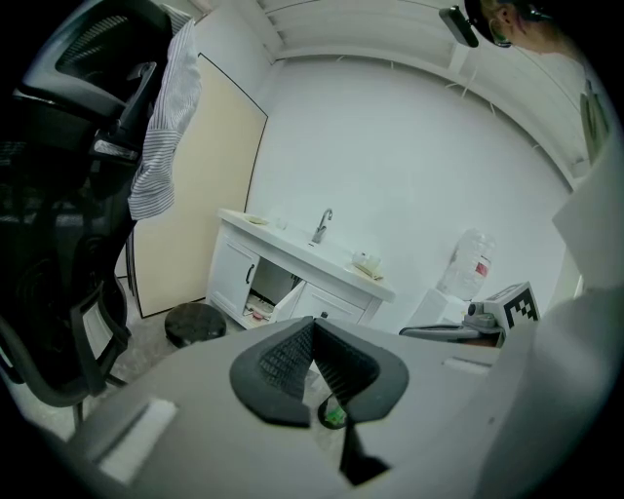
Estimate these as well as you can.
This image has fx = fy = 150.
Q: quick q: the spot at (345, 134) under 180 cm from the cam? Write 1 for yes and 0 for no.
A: 1
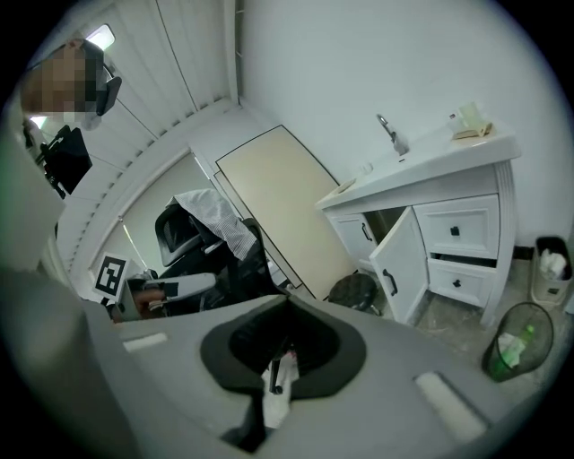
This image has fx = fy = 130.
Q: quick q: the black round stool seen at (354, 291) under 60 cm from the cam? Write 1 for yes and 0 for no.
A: 0
